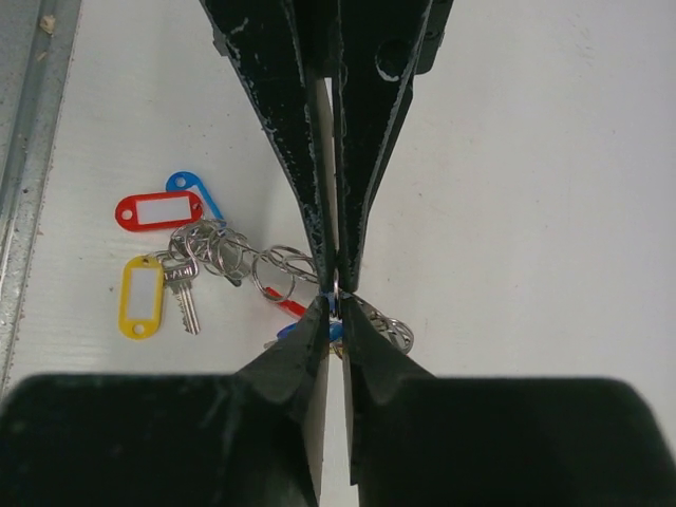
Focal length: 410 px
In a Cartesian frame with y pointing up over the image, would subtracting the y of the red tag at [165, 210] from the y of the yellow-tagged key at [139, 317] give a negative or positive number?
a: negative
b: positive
a
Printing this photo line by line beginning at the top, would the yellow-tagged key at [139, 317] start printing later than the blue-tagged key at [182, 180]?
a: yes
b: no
a
